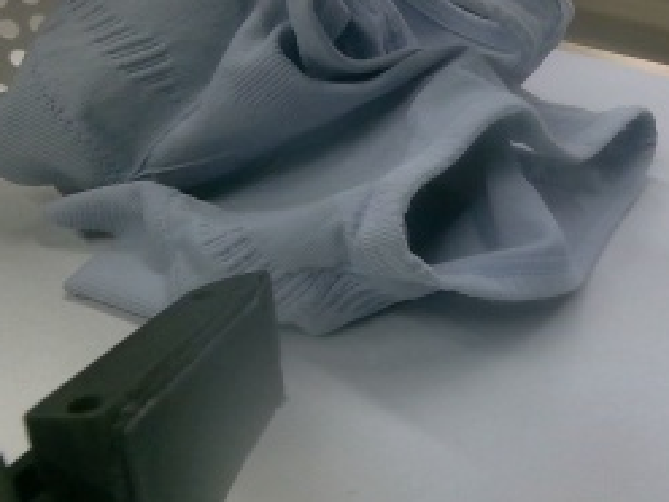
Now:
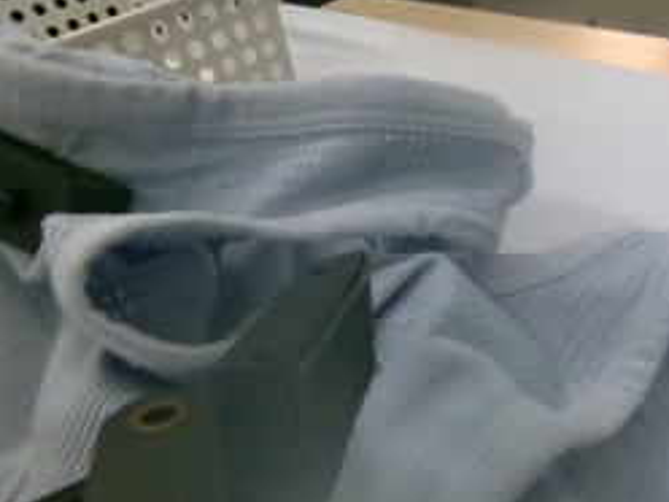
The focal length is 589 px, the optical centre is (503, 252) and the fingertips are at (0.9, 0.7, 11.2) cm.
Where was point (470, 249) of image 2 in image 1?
[516, 55]
